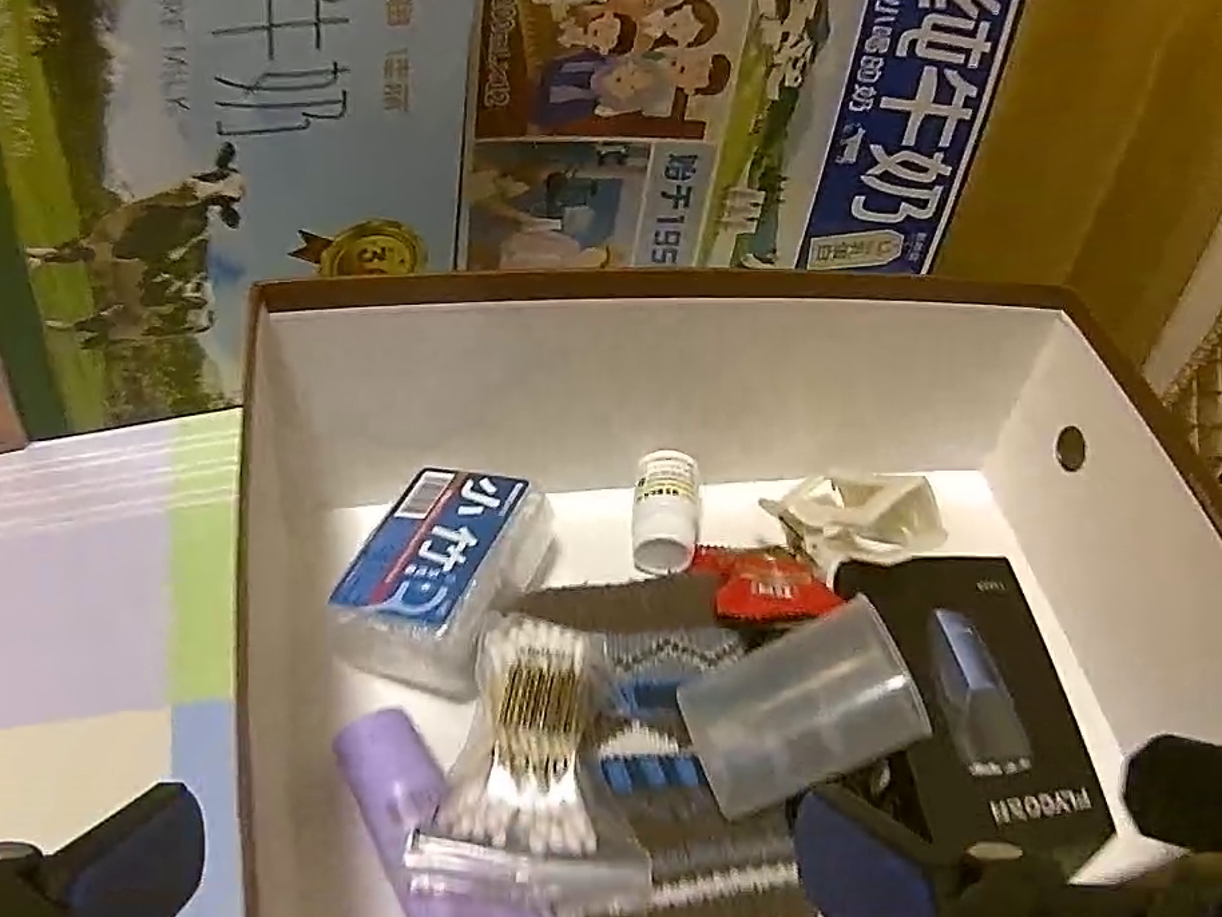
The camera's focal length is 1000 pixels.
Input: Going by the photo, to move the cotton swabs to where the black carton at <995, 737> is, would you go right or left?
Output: right
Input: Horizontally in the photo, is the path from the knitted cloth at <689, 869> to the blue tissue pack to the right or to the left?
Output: left
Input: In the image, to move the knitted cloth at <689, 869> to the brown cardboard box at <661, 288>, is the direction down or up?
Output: up
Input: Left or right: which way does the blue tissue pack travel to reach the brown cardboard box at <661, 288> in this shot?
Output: right
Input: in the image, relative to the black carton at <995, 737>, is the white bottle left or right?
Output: left
